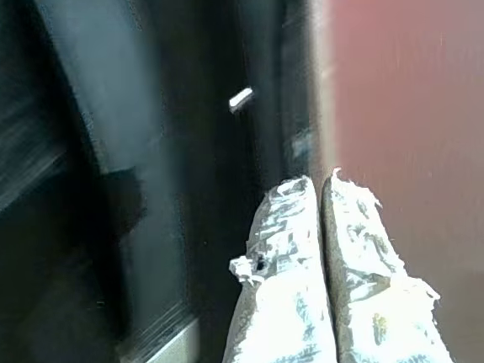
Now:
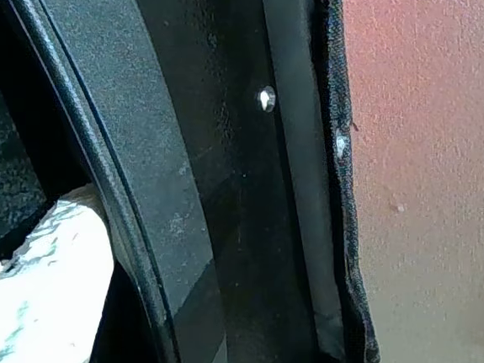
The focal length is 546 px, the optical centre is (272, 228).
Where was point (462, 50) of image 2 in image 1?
[436, 85]
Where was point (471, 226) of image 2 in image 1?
[443, 243]
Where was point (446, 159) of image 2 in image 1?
[422, 181]
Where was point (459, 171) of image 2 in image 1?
[432, 192]
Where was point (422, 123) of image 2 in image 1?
[402, 147]
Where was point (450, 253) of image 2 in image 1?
[425, 269]
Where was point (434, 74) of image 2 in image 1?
[413, 104]
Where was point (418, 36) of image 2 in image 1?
[400, 70]
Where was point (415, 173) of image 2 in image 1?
[395, 192]
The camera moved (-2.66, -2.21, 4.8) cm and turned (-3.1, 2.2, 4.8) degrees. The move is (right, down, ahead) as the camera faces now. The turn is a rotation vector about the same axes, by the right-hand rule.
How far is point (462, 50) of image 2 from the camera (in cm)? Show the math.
Match in image 1: (436, 85)
Lens distortion: small
Without the rotation = (436, 85) rotated by (3.1, -2.2, -4.8) degrees = (402, 42)
Parallax in x = 402 - 462 = -60 px
Pixels from centre = 402 - 272 = 130 px
Depth = (focal length * move right - pixels from centre * move ahead) / parallax = (546 * (-2.66) - 130 * 4.8) / (-60) = (-1452.36 - 624) / (-60) = -2076.36 / (-60) = 34.6 cm
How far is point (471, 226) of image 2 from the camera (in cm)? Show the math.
Match in image 1: (443, 243)
Lens distortion: small
Without the rotation = (443, 243) rotated by (3.1, -2.2, -4.8) degrees = (420, 200)
Parallax in x = 420 - 471 = -51 px
Pixels from centre = 420 - 272 = 148 px
Depth = (focal length * move right - pixels from centre * move ahead) / parallax = (546 * (-2.66) - 148 * 4.8) / (-51) = (-1452.36 - 710.4) / (-51) = -2162.76 / (-51) = 42.4 cm
